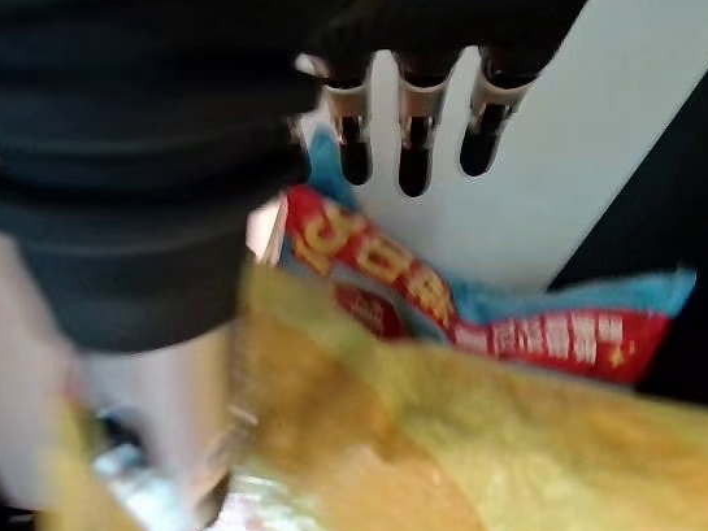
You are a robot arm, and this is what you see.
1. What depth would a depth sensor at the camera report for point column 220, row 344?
7.4cm
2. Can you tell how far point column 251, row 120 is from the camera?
5.2cm
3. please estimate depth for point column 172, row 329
6.5cm
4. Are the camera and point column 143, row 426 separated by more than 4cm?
yes
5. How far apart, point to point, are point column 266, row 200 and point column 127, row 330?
2.9cm
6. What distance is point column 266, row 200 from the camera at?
6.2cm
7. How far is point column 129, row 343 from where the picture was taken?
6.4cm
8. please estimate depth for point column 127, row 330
6.3cm
